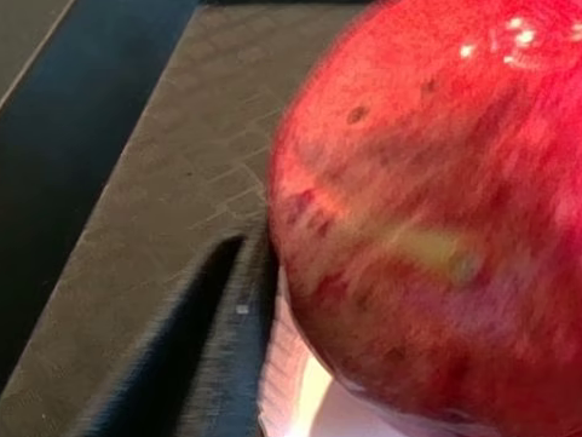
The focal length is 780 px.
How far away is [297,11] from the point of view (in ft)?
0.821

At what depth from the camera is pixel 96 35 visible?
21.6cm

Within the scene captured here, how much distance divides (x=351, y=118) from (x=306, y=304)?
0.92 inches

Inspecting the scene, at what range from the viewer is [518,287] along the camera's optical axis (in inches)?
3.19

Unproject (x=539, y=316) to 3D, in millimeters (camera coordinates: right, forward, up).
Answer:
(27, 81, -11)

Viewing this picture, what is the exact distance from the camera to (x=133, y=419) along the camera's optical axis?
0.285 feet

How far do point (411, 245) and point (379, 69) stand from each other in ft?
0.071

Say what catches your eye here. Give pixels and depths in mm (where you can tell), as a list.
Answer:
- glossy red apple [512, 203]
- black tray [27, 118]: 191 mm

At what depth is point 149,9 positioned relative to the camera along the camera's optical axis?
0.237m

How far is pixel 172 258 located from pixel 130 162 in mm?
36

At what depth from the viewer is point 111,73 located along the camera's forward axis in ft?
0.712

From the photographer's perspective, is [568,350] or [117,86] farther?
[117,86]

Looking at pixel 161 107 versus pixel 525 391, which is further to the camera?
pixel 161 107

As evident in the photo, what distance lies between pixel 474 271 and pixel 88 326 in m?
0.113

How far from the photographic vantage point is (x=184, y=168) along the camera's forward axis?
0.207 meters

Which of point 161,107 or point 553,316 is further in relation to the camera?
point 161,107

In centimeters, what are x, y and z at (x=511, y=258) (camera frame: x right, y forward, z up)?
(2.3, 8.1, -0.4)

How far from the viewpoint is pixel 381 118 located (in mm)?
89
